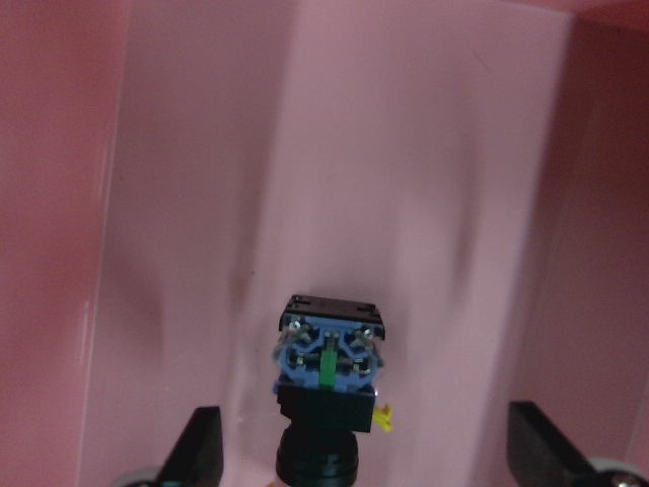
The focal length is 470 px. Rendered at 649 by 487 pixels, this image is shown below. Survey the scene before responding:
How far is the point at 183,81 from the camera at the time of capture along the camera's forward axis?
16.7 centimetres

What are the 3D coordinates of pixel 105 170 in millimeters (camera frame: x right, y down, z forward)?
(-79, -27, 169)

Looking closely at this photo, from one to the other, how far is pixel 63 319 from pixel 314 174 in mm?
102

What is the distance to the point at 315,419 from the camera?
15.3cm

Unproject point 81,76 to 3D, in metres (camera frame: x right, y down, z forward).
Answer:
(-0.078, -0.054, 0.150)

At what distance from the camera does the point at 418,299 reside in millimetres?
180

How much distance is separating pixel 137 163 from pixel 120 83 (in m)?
0.028

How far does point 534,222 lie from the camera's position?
0.575 ft

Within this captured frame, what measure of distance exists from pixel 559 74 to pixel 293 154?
0.100m

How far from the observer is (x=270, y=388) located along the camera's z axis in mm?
184

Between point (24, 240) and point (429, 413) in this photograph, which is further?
point (429, 413)

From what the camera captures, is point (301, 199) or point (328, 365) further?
point (301, 199)

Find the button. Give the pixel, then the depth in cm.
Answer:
[328, 370], 15.2 cm

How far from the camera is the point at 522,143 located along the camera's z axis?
172 millimetres

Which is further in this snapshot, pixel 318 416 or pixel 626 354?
pixel 626 354

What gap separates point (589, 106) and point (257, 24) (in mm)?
123

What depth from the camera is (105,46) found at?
0.159 m

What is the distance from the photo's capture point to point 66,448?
17.7cm
